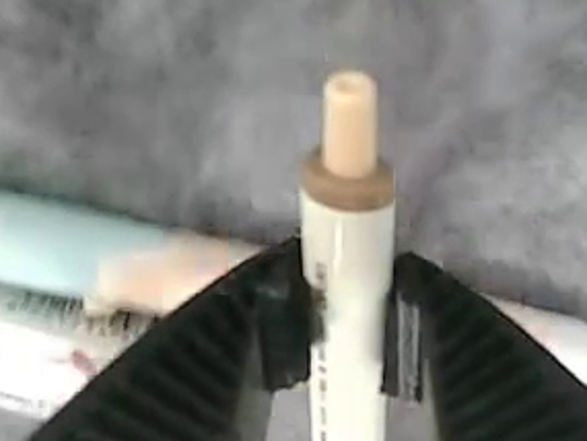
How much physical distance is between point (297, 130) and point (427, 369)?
1.45 inches

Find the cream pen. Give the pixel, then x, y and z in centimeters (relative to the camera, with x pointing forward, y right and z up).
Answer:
(344, 186), at (11.7, 0.6, 0.4)

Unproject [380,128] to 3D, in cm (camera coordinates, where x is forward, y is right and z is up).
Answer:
(12.6, 1.2, 1.2)

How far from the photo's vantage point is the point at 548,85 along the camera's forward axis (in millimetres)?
119

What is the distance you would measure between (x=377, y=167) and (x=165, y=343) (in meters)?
0.034

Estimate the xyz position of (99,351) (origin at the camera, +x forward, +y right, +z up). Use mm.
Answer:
(144, -28, -19)

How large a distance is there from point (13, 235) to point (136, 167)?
0.065 ft

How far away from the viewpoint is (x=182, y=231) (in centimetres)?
14.1

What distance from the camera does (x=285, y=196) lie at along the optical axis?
0.444 feet

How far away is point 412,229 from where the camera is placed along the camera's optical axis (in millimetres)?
138

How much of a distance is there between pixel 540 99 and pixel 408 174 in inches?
0.85

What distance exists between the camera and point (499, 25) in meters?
0.114

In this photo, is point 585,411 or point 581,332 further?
point 581,332

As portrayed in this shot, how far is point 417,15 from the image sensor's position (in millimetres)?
113

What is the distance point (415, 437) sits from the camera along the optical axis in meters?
0.171

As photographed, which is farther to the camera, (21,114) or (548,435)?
(21,114)

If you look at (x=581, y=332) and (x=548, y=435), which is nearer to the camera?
(x=548, y=435)

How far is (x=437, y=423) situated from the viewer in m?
0.102
